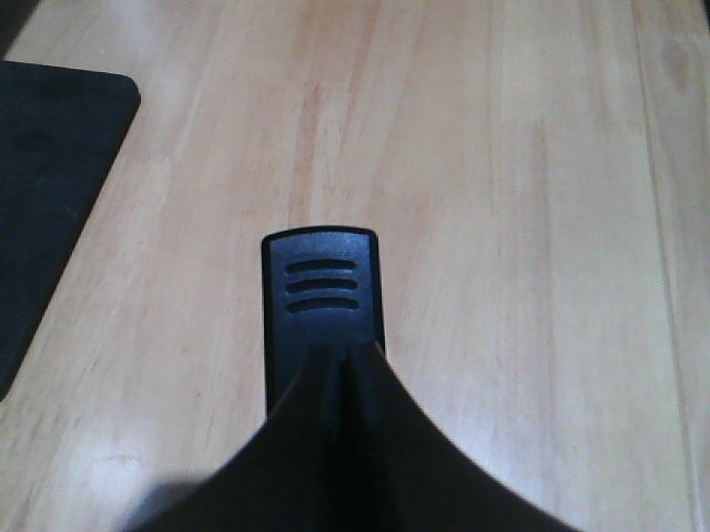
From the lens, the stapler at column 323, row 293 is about 13.8 cm away.
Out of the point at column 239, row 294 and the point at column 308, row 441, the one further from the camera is the point at column 239, row 294.
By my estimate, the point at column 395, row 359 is 22.1 cm from the camera.
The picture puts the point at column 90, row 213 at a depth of 26.3 cm.
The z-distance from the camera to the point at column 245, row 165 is 27.4 cm.
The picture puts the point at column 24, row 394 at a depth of 22.2 cm.
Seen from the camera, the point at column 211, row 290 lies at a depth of 24.1 cm.
